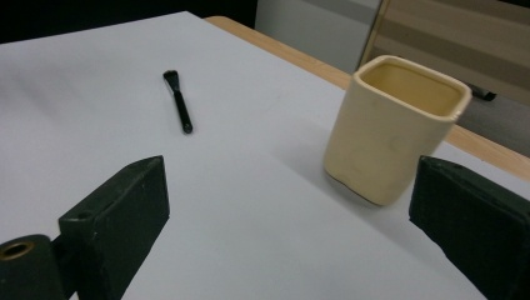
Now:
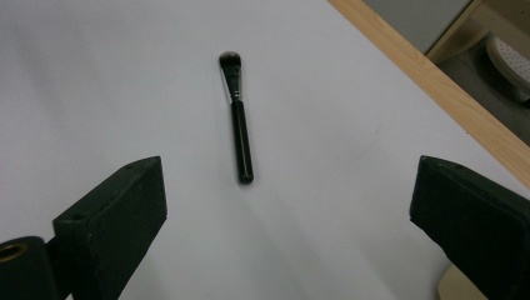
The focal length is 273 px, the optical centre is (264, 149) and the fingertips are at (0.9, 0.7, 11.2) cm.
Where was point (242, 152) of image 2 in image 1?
[183, 115]
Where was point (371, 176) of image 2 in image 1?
[279, 119]
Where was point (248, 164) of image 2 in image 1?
[188, 120]
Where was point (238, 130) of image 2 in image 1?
[180, 106]
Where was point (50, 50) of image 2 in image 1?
[42, 84]
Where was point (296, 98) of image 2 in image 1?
[220, 87]
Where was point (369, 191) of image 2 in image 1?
[277, 126]
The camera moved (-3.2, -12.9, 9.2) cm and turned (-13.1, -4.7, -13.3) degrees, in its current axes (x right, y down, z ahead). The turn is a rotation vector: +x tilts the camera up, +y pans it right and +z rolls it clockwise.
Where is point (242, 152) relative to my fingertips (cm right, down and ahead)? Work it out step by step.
Same point in image 1: (183, 115)
Lens distortion: small
Without the rotation = (183, 115) rotated by (13.1, 4.7, 13.3) degrees = (220, 34)
Parallax in y = 34 - 152 = -118 px
Pixels from centre = 34 - 149 = -115 px
Depth = (focal length · move down - pixels from centre · move ahead) / parallax = (273 · (-12.9) - (-115) · 9.2) / (-118) = (-3521.7 - (-1058)) / (-118) = -2463.7 / (-118) = 20.9 cm
Right of the camera = (x - centre x) · depth / focal length = (242 - 264) · 20.9 / 273 = -1.7 cm
Down from the camera = (y - centre y) · depth / focal length = (152 - 149) · 20.9 / 273 = 0.2 cm
Offset = (right, down, depth) - fingertips = (-1.7, 0.2, 20.9) - (0.9, 0.7, 11.2) = (-2.6, -0.5, 9.7) cm
Between the fingers? no
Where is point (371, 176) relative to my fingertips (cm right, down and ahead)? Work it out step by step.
Same point in image 1: (279, 119)
Lens distortion: small
Without the rotation = (279, 119) rotated by (13.1, 4.7, 13.3) degrees = (317, 60)
Parallax in y = 60 - 176 = -116 px
Pixels from centre = 60 - 149 = -89 px
Depth = (focal length · move down - pixels from centre · move ahead) / parallax = (273 · (-12.9) - (-89) · 9.2) / (-116) = (-3521.7 - (-818.8)) / (-116) = -2702.9 / (-116) = 23.3 cm
Right of the camera = (x - centre x) · depth / focal length = (371 - 264) · 23.3 / 273 = 9.1 cm
Down from the camera = (y - centre y) · depth / focal length = (176 - 149) · 23.3 / 273 = 2.3 cm
Offset = (right, down, depth) - fingertips = (9.1, 2.3, 23.3) - (0.9, 0.7, 11.2) = (8.2, 1.6, 12.1) cm
Between the fingers? no
